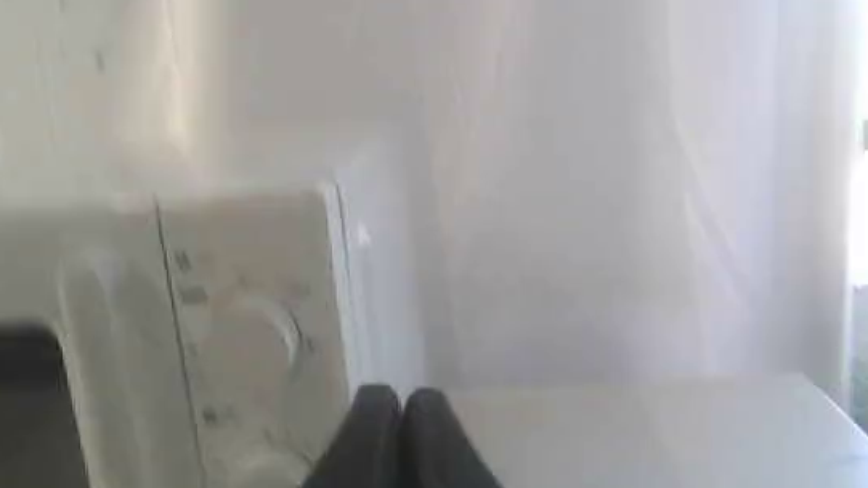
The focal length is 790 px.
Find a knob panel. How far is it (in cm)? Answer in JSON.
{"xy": [246, 238], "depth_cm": 36.6}
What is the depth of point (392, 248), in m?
0.56
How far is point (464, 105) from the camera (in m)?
0.77
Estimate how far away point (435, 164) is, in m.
0.79
